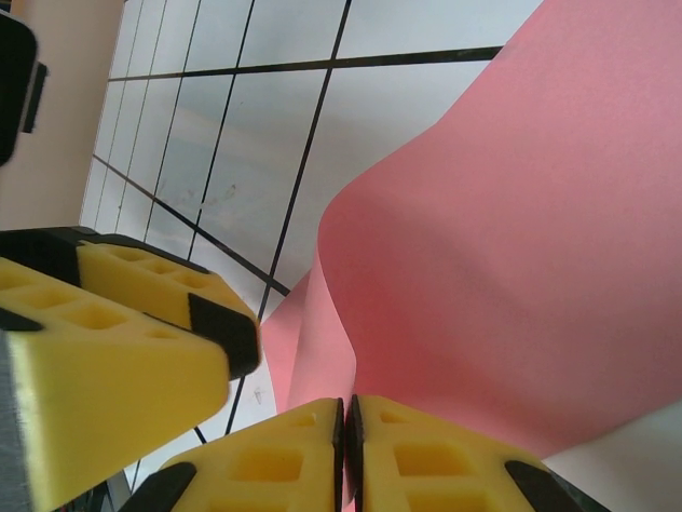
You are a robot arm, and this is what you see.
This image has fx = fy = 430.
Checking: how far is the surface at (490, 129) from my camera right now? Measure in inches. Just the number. 4.8
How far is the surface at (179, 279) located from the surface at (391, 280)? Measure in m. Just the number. 0.068
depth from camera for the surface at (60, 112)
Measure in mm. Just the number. 573
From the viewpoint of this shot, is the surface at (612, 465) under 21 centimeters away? yep
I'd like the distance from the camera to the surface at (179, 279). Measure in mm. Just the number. 131
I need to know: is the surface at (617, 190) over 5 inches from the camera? nope
